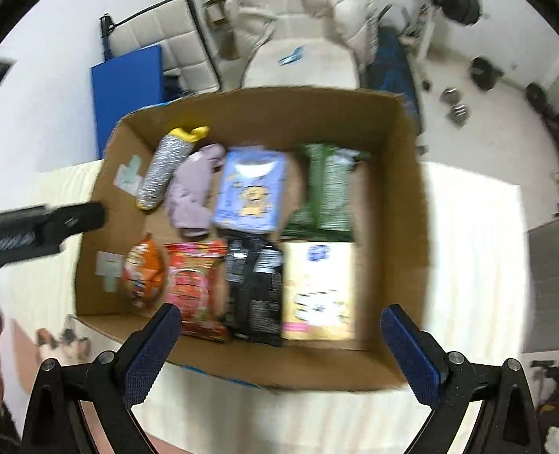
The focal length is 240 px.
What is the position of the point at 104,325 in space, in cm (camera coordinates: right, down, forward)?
(-17.9, 9.8, 18.3)

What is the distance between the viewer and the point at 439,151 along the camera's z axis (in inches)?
39.11

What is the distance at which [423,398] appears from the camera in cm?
6.0

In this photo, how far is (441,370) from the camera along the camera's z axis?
0.058 metres

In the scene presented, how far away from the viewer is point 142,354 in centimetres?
7.0

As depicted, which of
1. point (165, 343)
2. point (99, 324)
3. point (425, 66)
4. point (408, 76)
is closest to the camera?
point (165, 343)

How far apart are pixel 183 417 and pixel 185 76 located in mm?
961

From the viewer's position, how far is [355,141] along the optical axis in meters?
0.253

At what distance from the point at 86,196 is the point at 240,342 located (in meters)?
0.393

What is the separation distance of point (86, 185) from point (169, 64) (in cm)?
58.4

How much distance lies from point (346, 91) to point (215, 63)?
739mm

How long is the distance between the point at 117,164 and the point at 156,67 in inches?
23.16

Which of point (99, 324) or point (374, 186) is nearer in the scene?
point (99, 324)

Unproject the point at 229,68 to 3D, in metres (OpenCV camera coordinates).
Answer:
(-0.321, -1.026, 1.287)

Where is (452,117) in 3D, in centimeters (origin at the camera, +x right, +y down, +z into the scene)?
(99.3, -64.5, 101.4)

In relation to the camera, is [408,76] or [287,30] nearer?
[287,30]

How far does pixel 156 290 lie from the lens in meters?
0.248

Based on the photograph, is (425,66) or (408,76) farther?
(425,66)

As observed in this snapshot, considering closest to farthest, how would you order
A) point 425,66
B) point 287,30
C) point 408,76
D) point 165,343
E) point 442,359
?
point 442,359
point 165,343
point 287,30
point 408,76
point 425,66

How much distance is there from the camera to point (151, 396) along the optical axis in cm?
23.7

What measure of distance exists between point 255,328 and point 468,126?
1560 mm

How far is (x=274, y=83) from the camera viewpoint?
2.378ft

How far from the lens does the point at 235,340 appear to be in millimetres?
238
